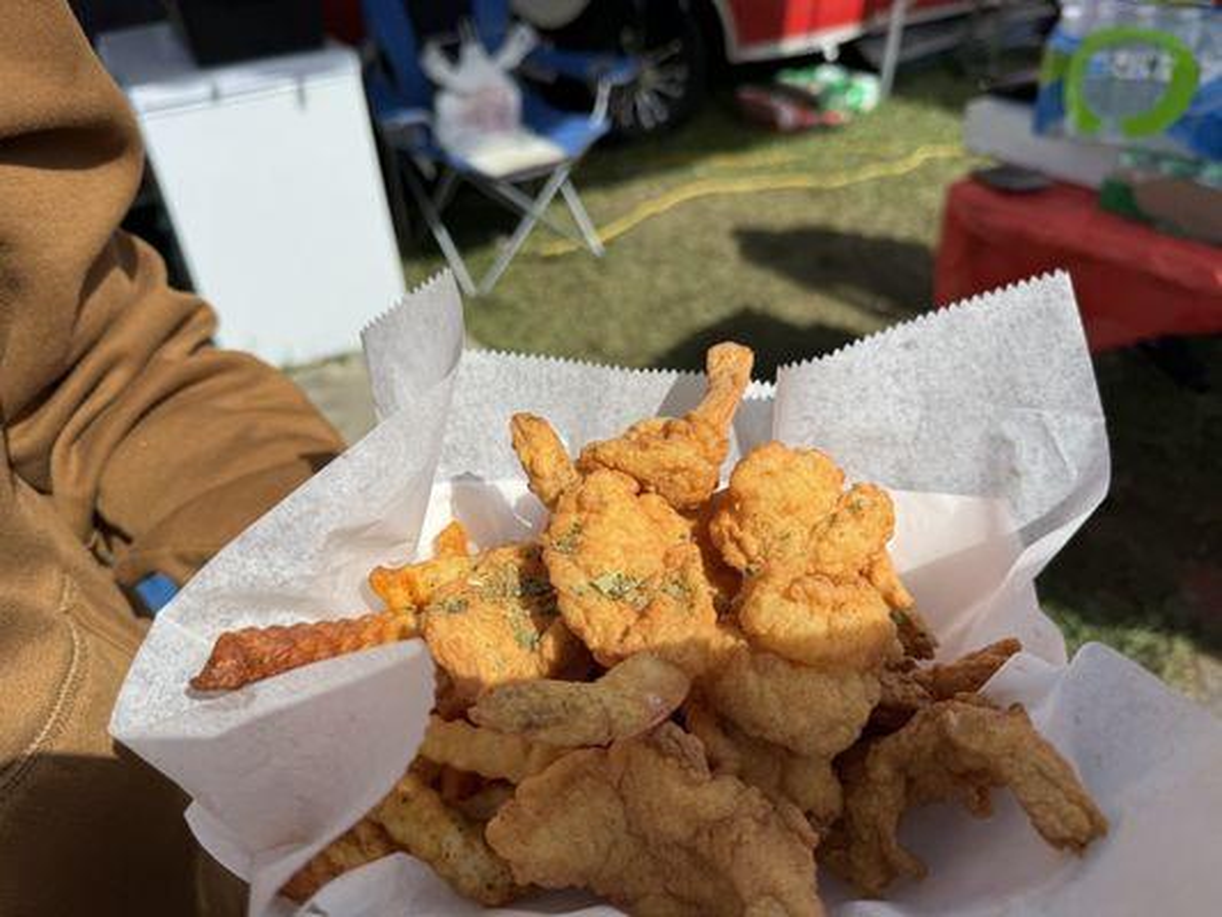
**Estimate the fried seafood piece at (952, 776)'s real width, not how big it looks in the image. Report lengths in millimetres.**
roughly 46 millimetres

**Tell me the distance between the camera and the fried shrimp at (682, 439). Report lengths in millimetres.**
roughly 461 millimetres

**Estimate, in the real 3D scene, the distance from the fried seafood piece at (952, 776) to the red fried strip at (294, 647). Report lengths in millimetres.**
roughly 186 millimetres

